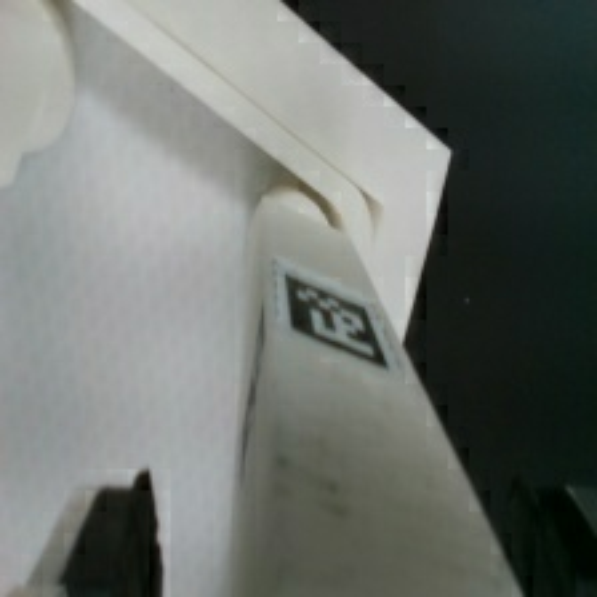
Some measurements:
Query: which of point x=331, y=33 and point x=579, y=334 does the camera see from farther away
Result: point x=579, y=334
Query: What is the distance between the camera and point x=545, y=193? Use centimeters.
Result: 19.3
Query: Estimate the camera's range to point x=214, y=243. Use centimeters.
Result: 17.3
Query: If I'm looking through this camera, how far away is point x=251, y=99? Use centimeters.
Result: 14.4
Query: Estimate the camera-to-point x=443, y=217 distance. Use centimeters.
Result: 18.7
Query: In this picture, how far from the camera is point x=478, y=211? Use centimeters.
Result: 18.9
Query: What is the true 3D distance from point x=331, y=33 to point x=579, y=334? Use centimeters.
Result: 14.4
